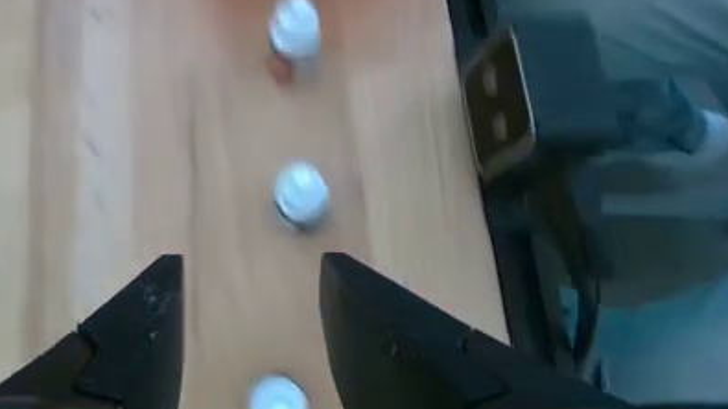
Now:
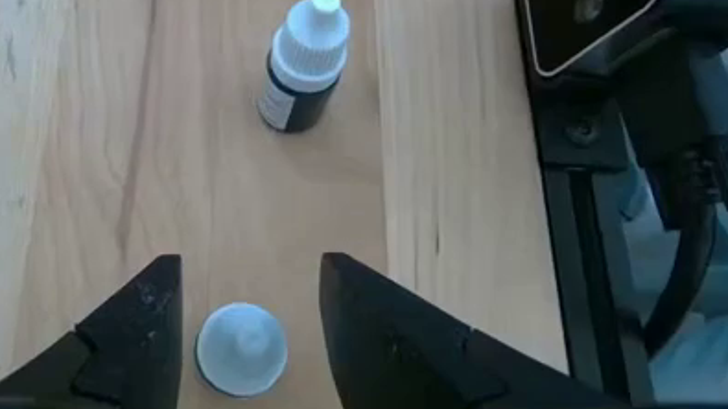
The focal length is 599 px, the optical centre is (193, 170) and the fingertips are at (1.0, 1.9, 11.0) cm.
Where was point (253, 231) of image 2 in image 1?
[281, 319]
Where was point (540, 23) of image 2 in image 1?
[475, 128]
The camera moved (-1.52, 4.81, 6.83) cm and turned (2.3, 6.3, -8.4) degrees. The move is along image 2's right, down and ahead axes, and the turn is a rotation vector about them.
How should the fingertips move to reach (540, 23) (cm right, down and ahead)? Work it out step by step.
Match in image 1: (475, 128)
Lens distortion: small
With the camera's turn undone = (475, 128) rotated by (-2.3, -6.3, 8.4) degrees = (399, 188)
Disparity in y = 188 − 23 = 165 px
Pixels from centre = 188 − 170 = 18 px
Depth = (focal length × move down − pixels from centre × move ahead) / disparity = (599 × 4.81 − 18 × 6.83) / 165 = (2881.19 − 122.94) / 165 = 2758.25 / 165 = 16.7 cm
Right of the camera ≈ 9.8 cm
Down from the camera ≈ -4.2 cm
Offset = (right, down, depth) − fingertips = (9.8, -4.2, 16.7) − (1.0, 1.9, 11.0) = (8.8, -6.1, 5.7) cm
Between the fingers? no
